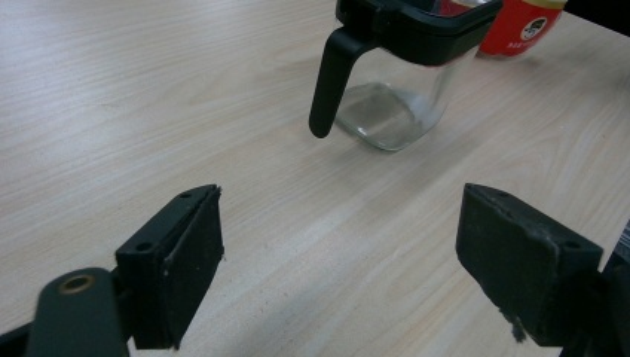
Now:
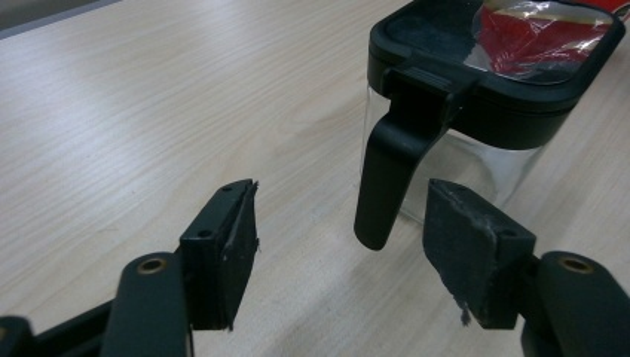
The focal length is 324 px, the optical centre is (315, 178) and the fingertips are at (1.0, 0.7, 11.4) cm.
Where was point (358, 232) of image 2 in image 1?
[311, 124]
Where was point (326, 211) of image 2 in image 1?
[288, 121]
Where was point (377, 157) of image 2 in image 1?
[329, 54]
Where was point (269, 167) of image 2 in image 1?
[250, 86]
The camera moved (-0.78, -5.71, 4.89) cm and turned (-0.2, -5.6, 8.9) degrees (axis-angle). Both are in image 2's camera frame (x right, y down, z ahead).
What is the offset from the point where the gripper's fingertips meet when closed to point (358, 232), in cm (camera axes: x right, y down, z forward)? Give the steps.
In image 1: (311, 124)
Lens distortion: small
Without the rotation = (311, 124) rotated by (0.2, 5.6, -8.9) degrees = (334, 122)
Disparity in y = 122 - 232 = -110 px
Pixels from centre = 122 - 178 = -56 px
Depth = (focal length * move down - pixels from centre * move ahead) / disparity = (324 * (-5.71) - (-56) * 4.89) / (-110) = (-1850.04 - (-273.84)) / (-110) = -1576.2 / (-110) = 14.3 cm
Right of the camera = (x - centre x) * depth / focal length = (358 - 315) * 14.3 / 324 = 1.9 cm
Down from the camera = (y - centre y) * depth / focal length = (232 - 178) * 14.3 / 324 = 2.4 cm
Offset = (right, down, depth) - fingertips = (1.9, 2.4, 14.3) - (1.0, 0.7, 11.4) = (0.9, 1.7, 2.9) cm
Between the fingers? no
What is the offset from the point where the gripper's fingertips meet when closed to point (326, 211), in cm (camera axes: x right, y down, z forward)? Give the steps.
In image 1: (288, 121)
Lens distortion: small
Without the rotation = (288, 121) rotated by (0.2, 5.6, -8.9) degrees = (311, 123)
Disparity in y = 123 - 211 = -88 px
Pixels from centre = 123 - 178 = -55 px
Depth = (focal length * move down - pixels from centre * move ahead) / disparity = (324 * (-5.71) - (-55) * 4.89) / (-88) = (-1850.04 - (-268.95)) / (-88) = -1581.09 / (-88) = 18.0 cm
Right of the camera = (x - centre x) * depth / focal length = (326 - 315) * 18.0 / 324 = 0.6 cm
Down from the camera = (y - centre y) * depth / focal length = (211 - 178) * 18.0 / 324 = 1.8 cm
Offset = (right, down, depth) - fingertips = (0.6, 1.8, 18.0) - (1.0, 0.7, 11.4) = (-0.4, 1.1, 6.6) cm
Between the fingers? no
